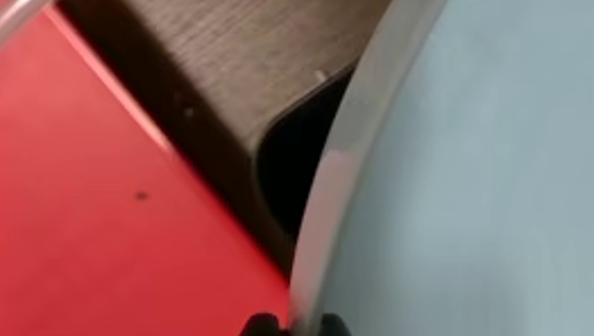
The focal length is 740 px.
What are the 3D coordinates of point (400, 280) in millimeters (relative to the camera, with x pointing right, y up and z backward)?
(14, -15, -103)

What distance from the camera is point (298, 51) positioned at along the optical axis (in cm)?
24.6

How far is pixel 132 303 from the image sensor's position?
1.117 ft

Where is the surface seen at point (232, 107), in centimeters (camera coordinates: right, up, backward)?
(-2.3, 2.2, -26.8)

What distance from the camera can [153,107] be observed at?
28.1cm

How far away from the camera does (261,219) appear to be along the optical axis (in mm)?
288

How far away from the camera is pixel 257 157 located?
27.0 centimetres

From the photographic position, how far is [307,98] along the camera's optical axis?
0.829 feet

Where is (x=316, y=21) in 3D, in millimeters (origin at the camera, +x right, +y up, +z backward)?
(6, 48, -238)

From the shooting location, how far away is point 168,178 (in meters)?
0.30

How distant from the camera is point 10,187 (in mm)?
336

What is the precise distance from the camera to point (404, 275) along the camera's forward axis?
10.3cm
